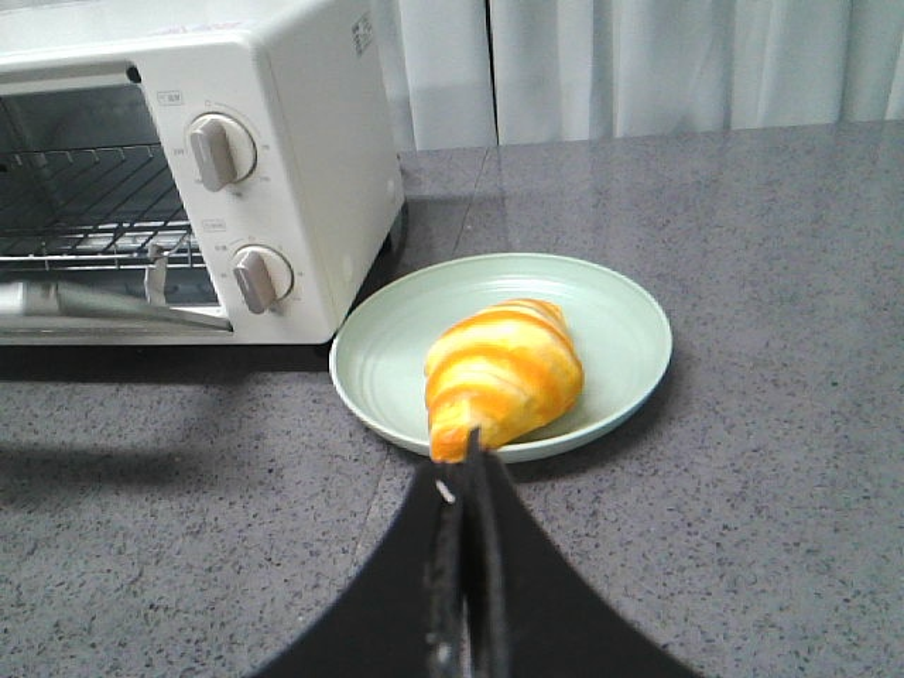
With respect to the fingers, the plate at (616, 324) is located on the right.
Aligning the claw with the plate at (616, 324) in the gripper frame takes 98 millimeters to the right and 80 millimeters down.
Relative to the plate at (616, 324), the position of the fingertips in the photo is lower.
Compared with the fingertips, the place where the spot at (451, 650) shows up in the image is lower.
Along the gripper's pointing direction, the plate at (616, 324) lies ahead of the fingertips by 303 millimeters.
